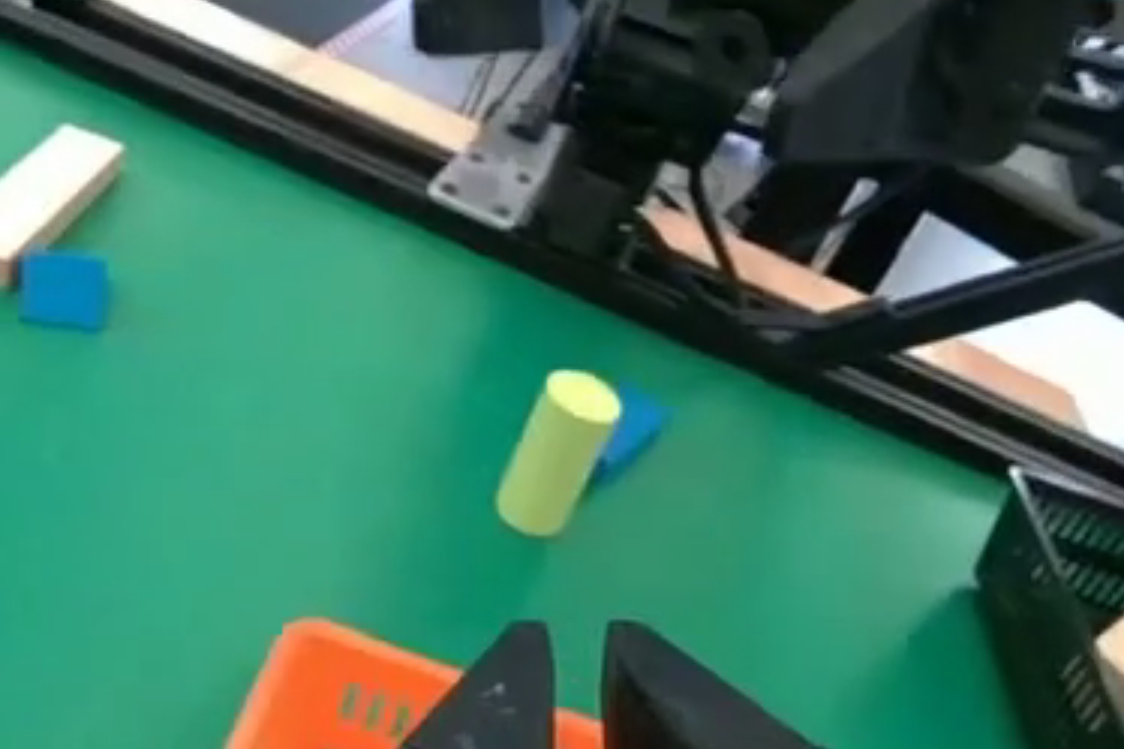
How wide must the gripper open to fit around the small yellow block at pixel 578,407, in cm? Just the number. 2.8
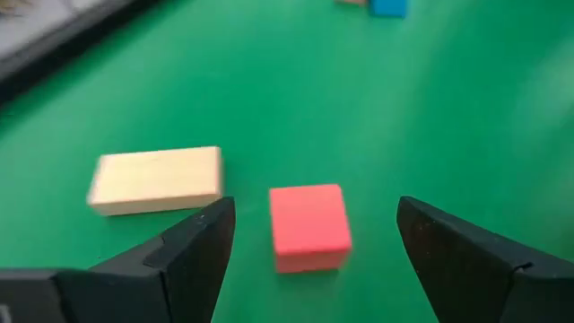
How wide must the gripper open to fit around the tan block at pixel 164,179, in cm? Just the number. 3.1
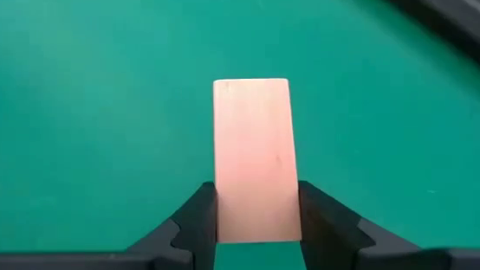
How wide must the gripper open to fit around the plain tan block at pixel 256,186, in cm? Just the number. 2.8
